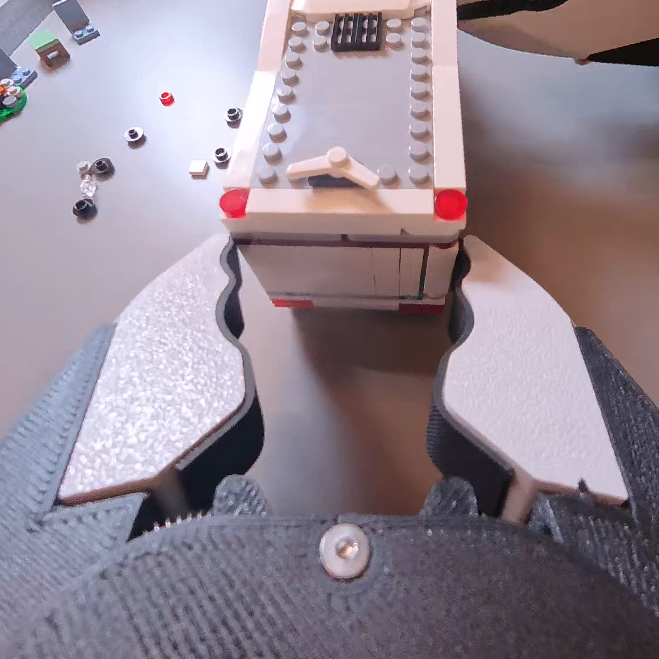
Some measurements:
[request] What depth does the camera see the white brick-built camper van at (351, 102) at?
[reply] 0.114 meters
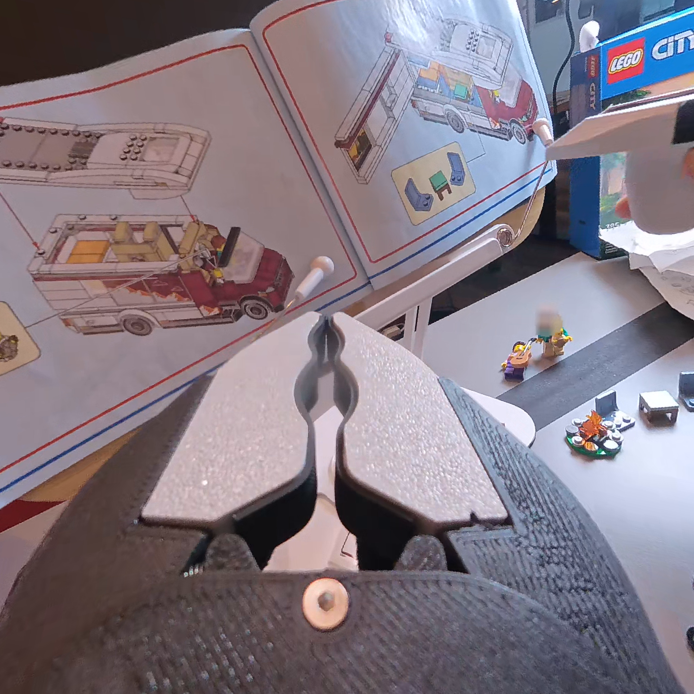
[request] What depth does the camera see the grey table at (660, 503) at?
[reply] 0.231 meters
